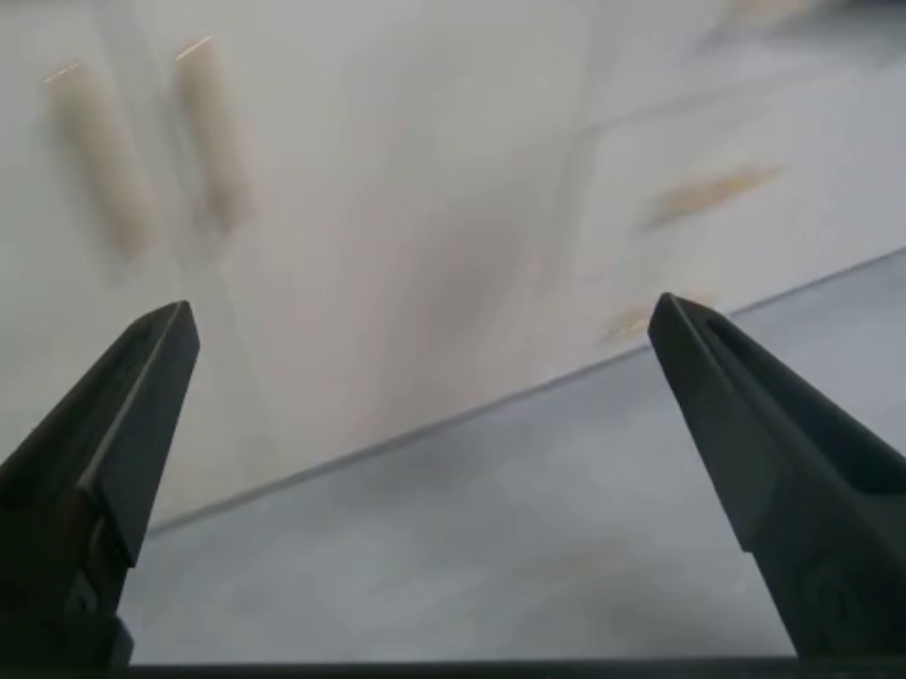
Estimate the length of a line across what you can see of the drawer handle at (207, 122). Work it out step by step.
True size ≈ 15.0 cm
Endpoints: (189, 46), (233, 228)
Size in pixels = √((233 − 189)² + (228 − 46)²) = 187 px
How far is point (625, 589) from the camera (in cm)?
84.3
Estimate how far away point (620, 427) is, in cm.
102.1
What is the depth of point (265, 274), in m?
0.581
